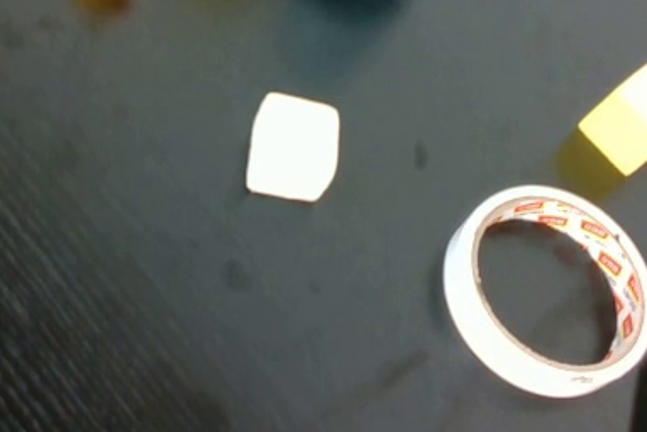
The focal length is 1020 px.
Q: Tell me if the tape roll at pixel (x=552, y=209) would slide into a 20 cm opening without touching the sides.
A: Yes
